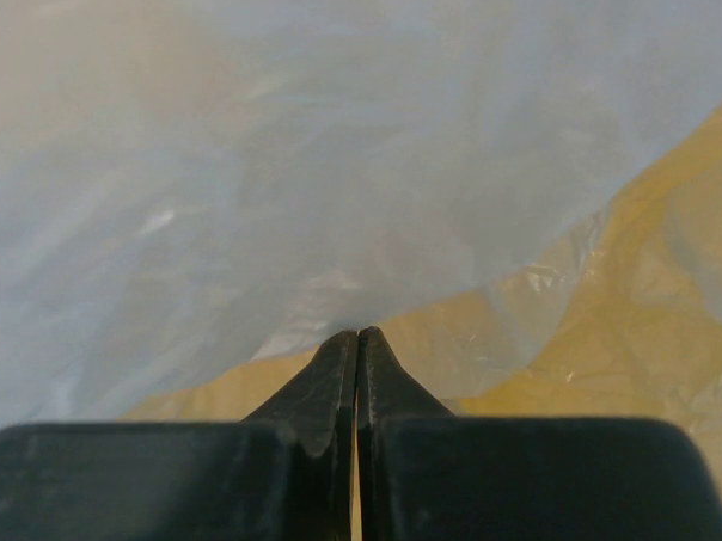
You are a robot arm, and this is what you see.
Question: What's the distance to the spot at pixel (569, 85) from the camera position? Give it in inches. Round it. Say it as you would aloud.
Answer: Seven inches

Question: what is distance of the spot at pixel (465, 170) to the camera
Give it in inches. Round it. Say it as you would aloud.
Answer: Seven inches

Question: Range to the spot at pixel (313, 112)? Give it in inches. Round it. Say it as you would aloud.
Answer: Seven inches

